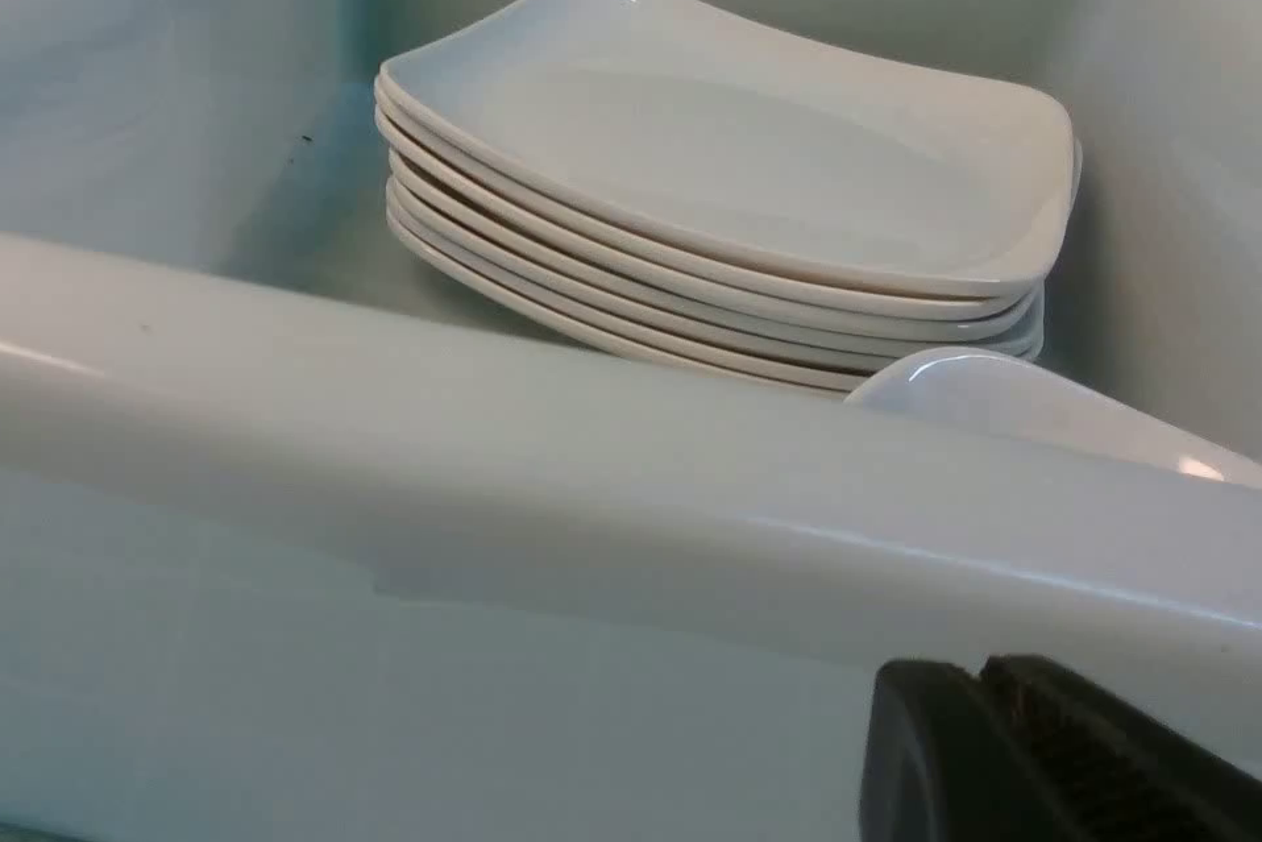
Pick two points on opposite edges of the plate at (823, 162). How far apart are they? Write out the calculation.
Actual size ≈ 23.4 cm
Edge pixels: (426, 45), (1064, 227)
Apparent size = √((1064 − 426)² + (227 − 45)²) = 663 px
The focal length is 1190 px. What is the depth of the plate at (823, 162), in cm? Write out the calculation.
Distance from the camera = focal length × actual size / apparent size = 1190 × 23.4 / 663 = 42.0 cm
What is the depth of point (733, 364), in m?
0.385
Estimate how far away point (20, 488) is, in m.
0.179
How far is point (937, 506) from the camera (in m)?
0.135
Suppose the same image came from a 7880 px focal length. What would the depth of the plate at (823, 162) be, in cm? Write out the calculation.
Distance from the camera = focal length × actual size / apparent size = 7880 × 23.4 / 663 = 278.1 cm
